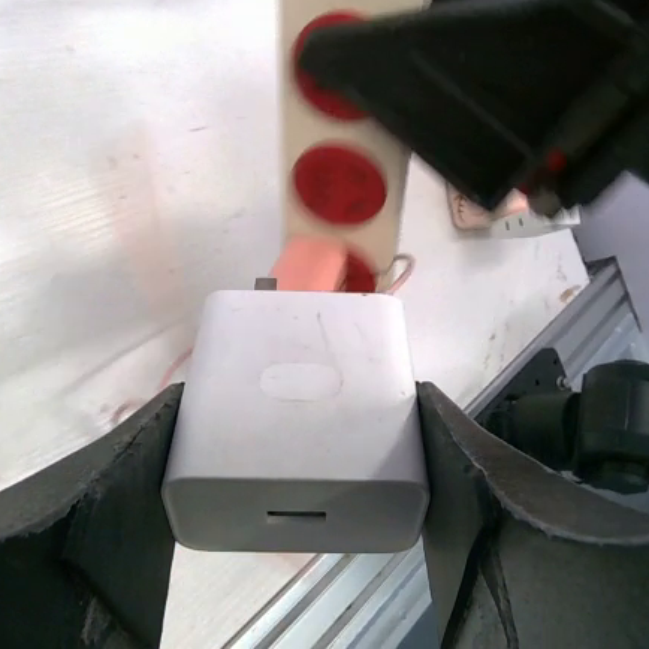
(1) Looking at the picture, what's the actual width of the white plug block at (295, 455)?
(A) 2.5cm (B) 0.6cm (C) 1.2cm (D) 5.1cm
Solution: D
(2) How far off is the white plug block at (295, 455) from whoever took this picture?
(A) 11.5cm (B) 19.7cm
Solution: A
